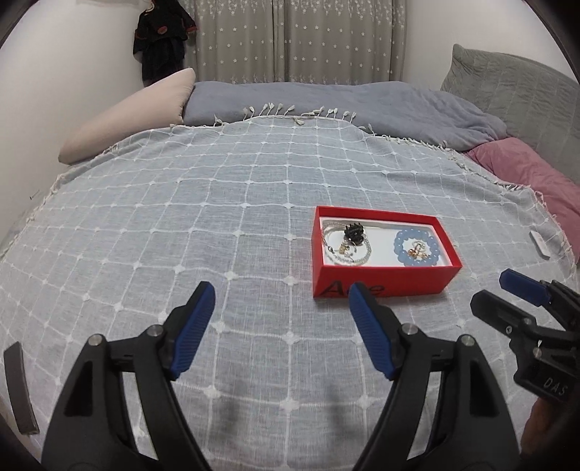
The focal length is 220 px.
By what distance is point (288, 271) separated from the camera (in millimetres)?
263

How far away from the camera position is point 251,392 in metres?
0.16

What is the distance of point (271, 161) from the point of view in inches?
18.51

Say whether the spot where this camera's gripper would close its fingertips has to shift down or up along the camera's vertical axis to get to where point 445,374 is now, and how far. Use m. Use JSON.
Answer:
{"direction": "down", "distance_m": 0.022}

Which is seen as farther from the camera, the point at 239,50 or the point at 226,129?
the point at 239,50

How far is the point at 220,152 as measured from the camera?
514 millimetres

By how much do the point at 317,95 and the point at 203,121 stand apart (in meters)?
0.48

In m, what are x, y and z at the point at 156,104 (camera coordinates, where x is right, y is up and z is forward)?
(-0.452, 0.453, 0.628)

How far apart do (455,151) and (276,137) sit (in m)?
0.67

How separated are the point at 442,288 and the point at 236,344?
25.2 centimetres

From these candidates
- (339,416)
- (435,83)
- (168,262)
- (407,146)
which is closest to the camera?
(339,416)

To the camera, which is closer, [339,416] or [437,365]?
[437,365]

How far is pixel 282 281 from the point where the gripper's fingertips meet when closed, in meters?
0.12

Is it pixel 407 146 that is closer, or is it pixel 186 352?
pixel 186 352

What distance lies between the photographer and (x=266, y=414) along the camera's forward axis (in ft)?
0.47

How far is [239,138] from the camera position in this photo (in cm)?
58.9

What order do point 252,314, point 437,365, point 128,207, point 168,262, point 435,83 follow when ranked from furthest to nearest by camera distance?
point 435,83 → point 128,207 → point 168,262 → point 252,314 → point 437,365

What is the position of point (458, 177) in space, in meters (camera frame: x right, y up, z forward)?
(0.441, 0.128, 0.417)

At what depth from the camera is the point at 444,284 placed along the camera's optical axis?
0.703 feet

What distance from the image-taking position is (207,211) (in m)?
0.34

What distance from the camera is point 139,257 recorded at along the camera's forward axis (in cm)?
27.2

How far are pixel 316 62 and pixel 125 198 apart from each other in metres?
2.12

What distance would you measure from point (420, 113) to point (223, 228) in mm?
1056

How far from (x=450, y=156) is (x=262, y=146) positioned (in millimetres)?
639

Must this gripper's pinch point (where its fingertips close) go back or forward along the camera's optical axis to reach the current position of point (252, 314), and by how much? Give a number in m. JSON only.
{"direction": "forward", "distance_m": 0.091}

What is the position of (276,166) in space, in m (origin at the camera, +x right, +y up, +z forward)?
(-0.010, 0.128, 0.450)

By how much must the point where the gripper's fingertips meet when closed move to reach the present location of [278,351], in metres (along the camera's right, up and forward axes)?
(-0.003, -0.083, 0.061)
